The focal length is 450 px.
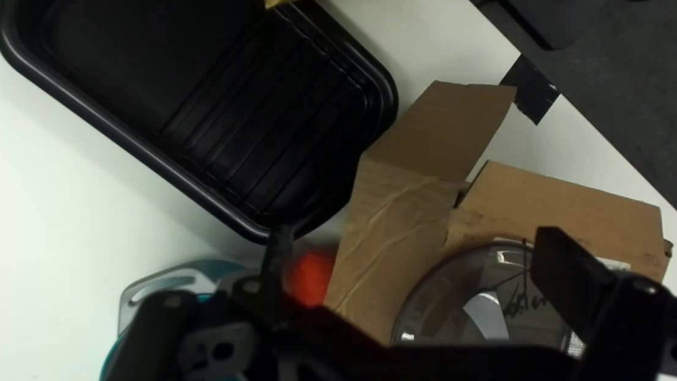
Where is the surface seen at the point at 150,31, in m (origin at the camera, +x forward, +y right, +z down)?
(0.299, -0.128, -0.109)

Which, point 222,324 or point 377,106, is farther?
point 377,106

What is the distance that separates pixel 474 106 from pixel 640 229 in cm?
12.3

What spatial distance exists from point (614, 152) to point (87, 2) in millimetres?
427

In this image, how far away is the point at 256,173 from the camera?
330 millimetres

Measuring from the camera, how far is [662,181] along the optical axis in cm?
140.5

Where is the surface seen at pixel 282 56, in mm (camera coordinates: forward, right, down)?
(320, -40, -97)

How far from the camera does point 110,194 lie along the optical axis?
311 millimetres

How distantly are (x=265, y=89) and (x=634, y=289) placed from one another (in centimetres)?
26.1

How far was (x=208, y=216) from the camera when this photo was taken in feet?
1.073

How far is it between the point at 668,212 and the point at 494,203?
284 millimetres

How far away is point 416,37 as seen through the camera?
338mm

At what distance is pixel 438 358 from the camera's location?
0.301ft

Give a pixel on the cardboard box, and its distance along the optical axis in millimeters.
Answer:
(590,213), 261 millimeters

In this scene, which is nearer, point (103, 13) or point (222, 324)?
point (222, 324)

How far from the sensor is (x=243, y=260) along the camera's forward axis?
0.338 meters

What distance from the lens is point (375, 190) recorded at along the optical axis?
0.255 metres

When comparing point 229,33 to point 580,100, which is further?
point 580,100
